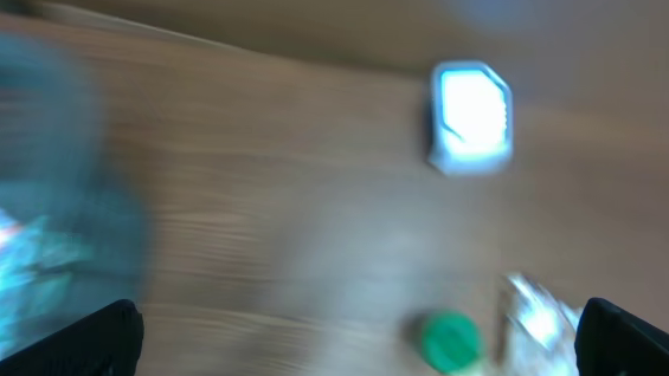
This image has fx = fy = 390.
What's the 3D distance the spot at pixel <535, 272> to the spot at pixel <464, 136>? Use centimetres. About 21.8 cm, straight-line.
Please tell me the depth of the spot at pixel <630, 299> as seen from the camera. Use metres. Approximately 0.526 m.
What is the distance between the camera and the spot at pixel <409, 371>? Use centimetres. It's about 47.7 cm away.
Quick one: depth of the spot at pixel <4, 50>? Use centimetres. About 56.3 cm from the camera.
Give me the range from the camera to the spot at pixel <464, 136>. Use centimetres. Its depth is about 50.6 cm.
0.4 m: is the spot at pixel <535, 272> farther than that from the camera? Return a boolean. true
